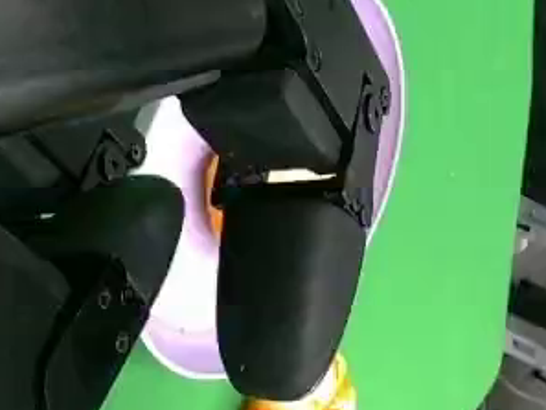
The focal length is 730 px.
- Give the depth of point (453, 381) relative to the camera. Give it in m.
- It's roughly 0.709 m from the lens.
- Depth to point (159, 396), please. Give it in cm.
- 35.6 cm from the camera.
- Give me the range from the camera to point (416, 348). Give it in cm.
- Roughly 60.4 cm.
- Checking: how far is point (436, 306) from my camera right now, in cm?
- 61.0 cm.
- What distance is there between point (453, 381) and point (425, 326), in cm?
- Around 13.7 cm.
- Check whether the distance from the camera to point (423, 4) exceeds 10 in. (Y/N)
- Y.
